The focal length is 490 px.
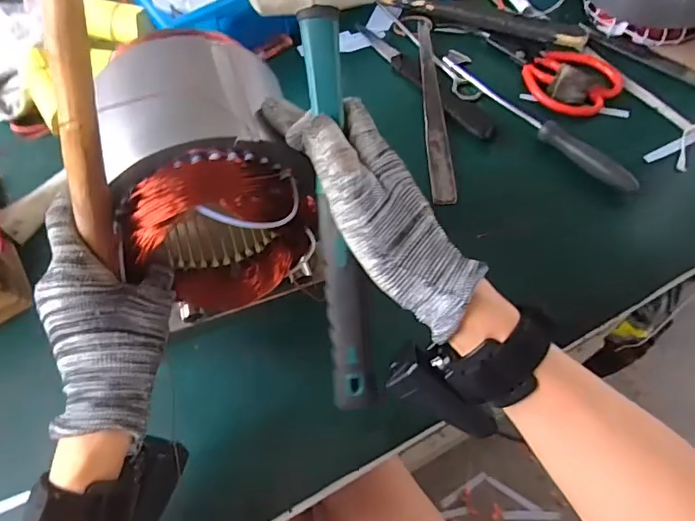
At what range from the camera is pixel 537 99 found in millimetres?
525

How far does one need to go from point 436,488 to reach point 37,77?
98.2 centimetres

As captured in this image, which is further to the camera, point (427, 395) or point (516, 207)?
point (516, 207)

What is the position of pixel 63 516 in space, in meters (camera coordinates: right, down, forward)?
(-0.149, 0.134, 0.260)

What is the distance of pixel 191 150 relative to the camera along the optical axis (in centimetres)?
29.6

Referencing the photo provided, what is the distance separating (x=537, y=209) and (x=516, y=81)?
148 mm

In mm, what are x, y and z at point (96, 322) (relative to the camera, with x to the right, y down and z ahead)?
(-143, 35, 278)

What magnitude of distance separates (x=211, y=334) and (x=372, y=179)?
0.752ft

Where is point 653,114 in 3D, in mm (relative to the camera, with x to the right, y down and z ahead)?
(312, -150, 507)

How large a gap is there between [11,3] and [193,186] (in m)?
0.596

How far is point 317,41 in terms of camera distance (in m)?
0.269

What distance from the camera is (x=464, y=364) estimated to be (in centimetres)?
28.0

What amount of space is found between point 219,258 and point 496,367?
0.229 meters

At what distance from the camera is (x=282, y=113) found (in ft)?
1.004

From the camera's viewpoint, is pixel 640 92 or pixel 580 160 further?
pixel 640 92

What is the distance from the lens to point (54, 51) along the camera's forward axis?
0.228 metres

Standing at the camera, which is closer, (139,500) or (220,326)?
(139,500)

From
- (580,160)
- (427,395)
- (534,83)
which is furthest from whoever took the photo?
(534,83)

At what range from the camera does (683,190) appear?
0.484 m

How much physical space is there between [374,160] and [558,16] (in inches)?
18.60

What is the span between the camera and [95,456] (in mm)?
273

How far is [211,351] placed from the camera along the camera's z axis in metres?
0.423

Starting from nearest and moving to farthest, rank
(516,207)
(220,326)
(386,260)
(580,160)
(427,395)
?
(386,260), (427,395), (220,326), (580,160), (516,207)
